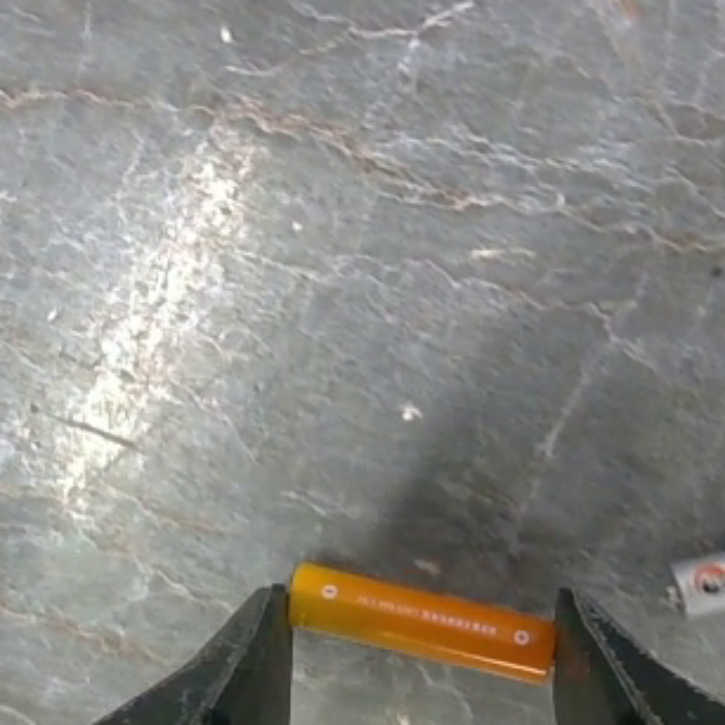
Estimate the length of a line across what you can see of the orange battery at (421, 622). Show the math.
True size: about 1.0 cm
Opposite edges: (414, 655), (428, 593)
Apparent size = sqrt((428 - 414)^2 + (655 - 593)^2) = 64 px
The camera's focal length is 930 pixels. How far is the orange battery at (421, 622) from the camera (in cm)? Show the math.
Distance = focal length * true size / apparent size = 930 * 1.0 / 64 = 14.5 cm
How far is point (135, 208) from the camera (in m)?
0.14
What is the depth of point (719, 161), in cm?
13.9
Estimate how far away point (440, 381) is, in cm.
14.8
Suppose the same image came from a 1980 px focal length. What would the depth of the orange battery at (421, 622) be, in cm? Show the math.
Distance = focal length * true size / apparent size = 1980 * 1.0 / 64 = 30.9 cm
